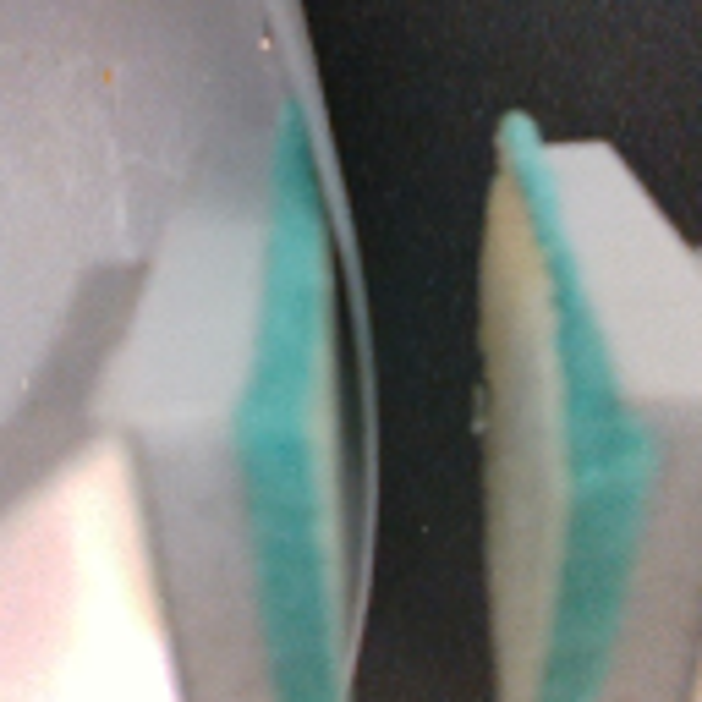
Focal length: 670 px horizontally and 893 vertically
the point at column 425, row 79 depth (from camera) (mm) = 73
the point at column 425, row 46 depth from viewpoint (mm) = 71
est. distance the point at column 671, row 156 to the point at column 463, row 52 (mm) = 25
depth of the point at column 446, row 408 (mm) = 90
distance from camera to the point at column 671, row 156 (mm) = 73
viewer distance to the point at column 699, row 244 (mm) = 77
